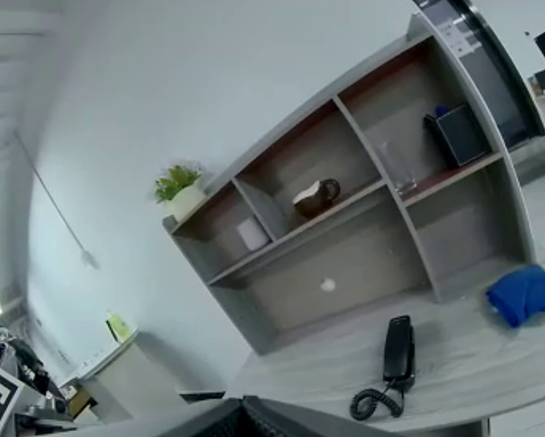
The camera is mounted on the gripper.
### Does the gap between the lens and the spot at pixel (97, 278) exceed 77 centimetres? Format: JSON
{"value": true}

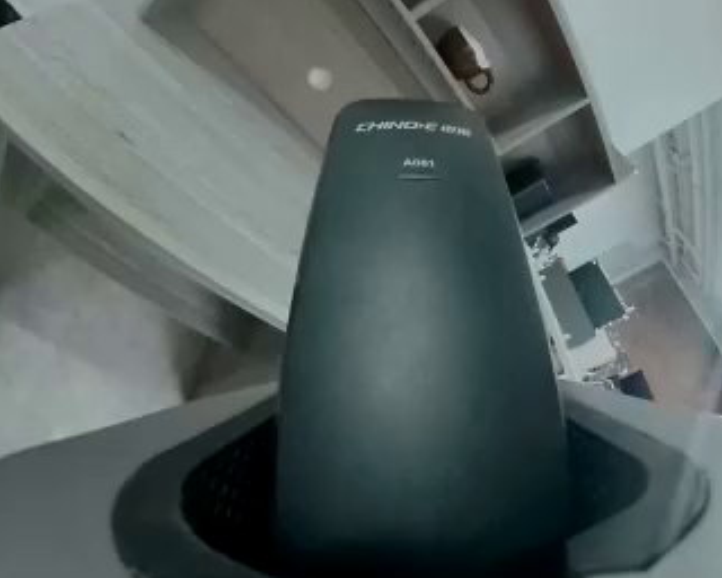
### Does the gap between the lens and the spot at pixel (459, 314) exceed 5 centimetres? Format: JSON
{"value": true}

